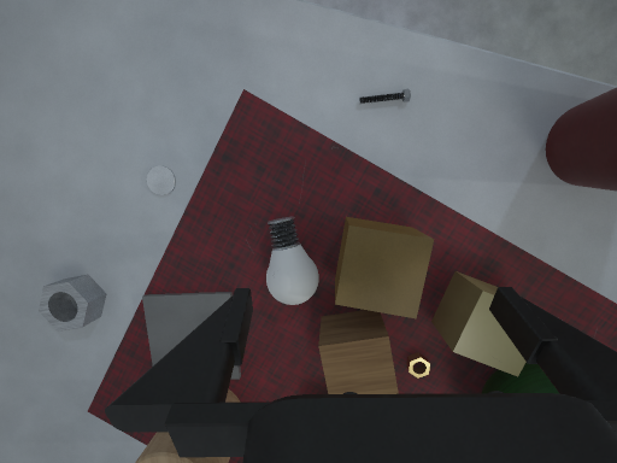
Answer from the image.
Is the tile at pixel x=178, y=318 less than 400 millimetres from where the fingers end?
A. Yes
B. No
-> A
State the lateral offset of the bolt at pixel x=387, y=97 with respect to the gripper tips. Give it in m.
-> Right by 0.020 metres
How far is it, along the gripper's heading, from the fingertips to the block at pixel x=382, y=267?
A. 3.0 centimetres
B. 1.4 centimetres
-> A
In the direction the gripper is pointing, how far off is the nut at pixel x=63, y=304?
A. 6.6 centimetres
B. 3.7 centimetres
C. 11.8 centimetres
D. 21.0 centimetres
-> A
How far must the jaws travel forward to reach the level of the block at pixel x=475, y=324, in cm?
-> 1.9 centimetres
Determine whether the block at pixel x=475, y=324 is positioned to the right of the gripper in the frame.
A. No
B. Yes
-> B
